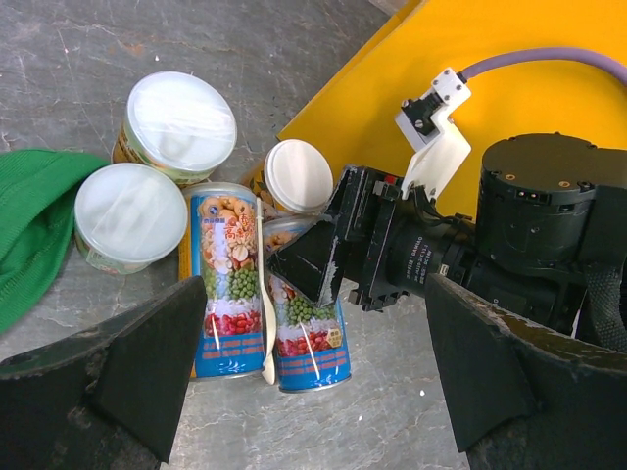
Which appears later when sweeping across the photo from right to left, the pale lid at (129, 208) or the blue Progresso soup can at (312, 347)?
the pale lid

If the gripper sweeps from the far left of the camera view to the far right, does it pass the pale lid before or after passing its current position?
before

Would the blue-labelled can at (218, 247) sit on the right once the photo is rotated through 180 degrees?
yes

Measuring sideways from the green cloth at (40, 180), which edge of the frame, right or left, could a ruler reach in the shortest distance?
left

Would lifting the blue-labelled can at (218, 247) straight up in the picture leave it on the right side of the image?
no

